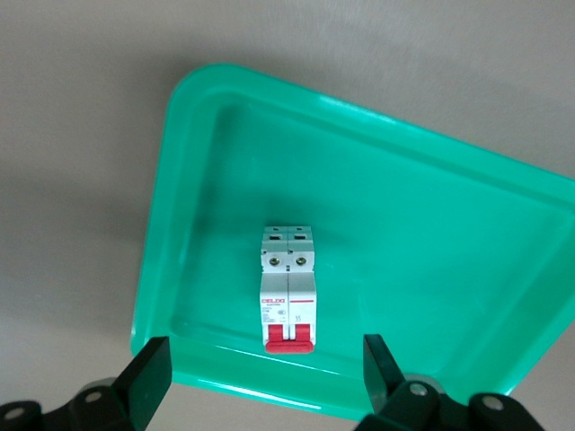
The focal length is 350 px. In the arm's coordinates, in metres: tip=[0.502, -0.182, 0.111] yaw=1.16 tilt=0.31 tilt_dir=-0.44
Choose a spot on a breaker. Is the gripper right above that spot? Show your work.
Breaker: pixel (288, 300)
Going straight down, the gripper lands at: (272, 259)
Error right in the image ≈ 0.010 m
Error up in the image ≈ -0.016 m
Image right, in the arm's axes = (cos(yaw), sin(yaw)) = (cos(1.16), sin(1.16)) = (0.399, 0.917)
Image up, in the arm's axes = (-sin(yaw), cos(yaw)) = (-0.917, 0.399)
Move = error right × image right + error up × image up = 0.010 × (0.399, 0.917) + (-0.016) × (-0.917, 0.399) = (0.019, 0.003) m
New position = tip + move = (0.502, -0.182) + (0.019, 0.003) = (0.521, -0.179) m
Length of the move = √(0.019² + 0.003²) = 0.019 m
Lined up (within 0.02 m)? 0.019 < 0.02, so yes
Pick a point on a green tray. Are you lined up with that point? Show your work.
Green tray: pixel (444, 237)
Going straight down, the gripper lands at: (272, 259)
Error right in the image ≈ 0.133 m
Error up in the image ≈ -0.007 m (as if seen from straight overhead; perspective puts the point's pixel above the landing spot)
Image right, in the arm's axes = (cos(yaw), sin(yaw)) = (cos(1.16), sin(1.16)) = (0.399, 0.917)
Image up, in the arm's axes = (-sin(yaw), cos(yaw)) = (-0.917, 0.399)
Move = error right × image right + error up × image up = 0.133 × (0.399, 0.917) + (-0.007) × (-0.917, 0.399) = (0.059, 0.119) m
New position = tip + move = (0.502, -0.182) + (0.059, 0.119) = (0.561, -0.063) m
Length of the move = √(0.059² + 0.119²) = 0.133 m
Lined up (within 0.02 m)? 0.133 ≥ 0.02, so no
